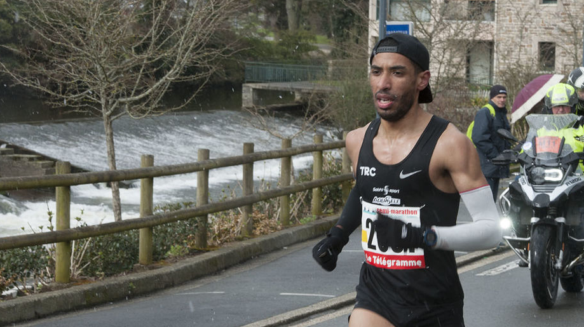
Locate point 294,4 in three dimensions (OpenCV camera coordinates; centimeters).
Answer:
(17, -1078, 6657)

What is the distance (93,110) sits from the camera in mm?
37809

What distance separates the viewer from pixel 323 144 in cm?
1324

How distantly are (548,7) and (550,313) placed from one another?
46691mm

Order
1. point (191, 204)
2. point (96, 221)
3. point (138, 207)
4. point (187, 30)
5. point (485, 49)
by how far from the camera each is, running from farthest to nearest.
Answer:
point (485, 49)
point (138, 207)
point (96, 221)
point (187, 30)
point (191, 204)

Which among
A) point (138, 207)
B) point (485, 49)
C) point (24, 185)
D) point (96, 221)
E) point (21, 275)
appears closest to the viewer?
point (24, 185)

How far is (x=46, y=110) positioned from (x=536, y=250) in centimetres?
3700

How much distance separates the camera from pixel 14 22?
133ft

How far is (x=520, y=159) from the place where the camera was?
8406mm

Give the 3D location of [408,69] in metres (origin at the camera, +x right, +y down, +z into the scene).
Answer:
(0.48, -0.39, 4.06)

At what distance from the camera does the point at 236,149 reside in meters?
37.8

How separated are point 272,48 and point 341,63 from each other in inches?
1010

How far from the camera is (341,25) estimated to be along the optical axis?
62.9 meters

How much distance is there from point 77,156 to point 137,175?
23940 millimetres

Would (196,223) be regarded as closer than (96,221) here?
Yes

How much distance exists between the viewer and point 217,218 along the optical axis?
12.1 meters

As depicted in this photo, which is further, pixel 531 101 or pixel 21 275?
pixel 531 101

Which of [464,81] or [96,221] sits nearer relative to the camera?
[96,221]

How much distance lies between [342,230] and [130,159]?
30.1 m

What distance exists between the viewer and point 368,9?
5248 centimetres

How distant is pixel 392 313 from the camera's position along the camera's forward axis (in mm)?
4064

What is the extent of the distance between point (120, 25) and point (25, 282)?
7.06 metres

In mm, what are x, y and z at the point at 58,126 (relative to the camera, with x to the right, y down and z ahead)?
(-8495, -1340, 35952)
